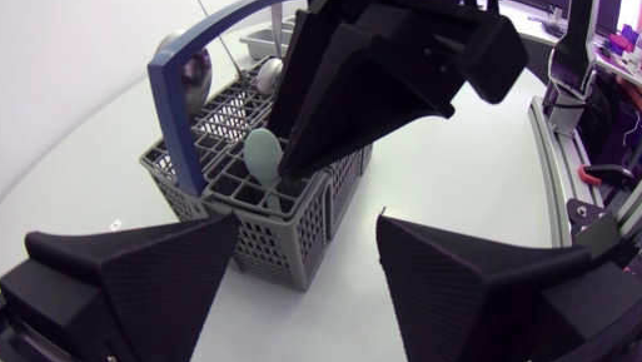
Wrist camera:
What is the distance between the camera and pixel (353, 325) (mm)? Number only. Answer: 225
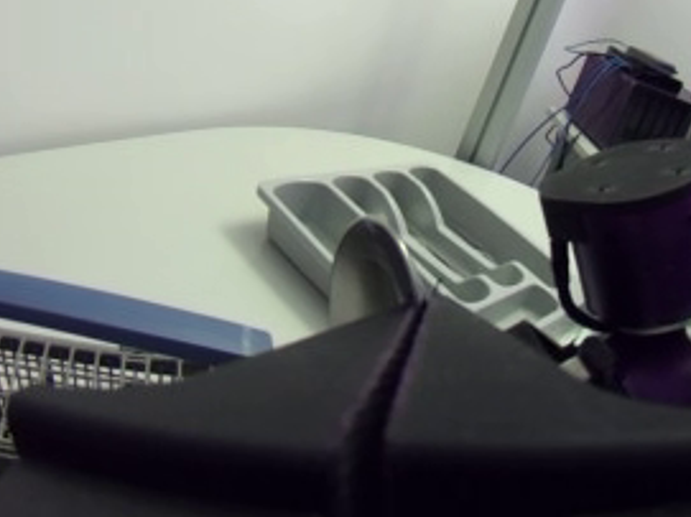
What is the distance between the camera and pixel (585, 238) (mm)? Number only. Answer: 187
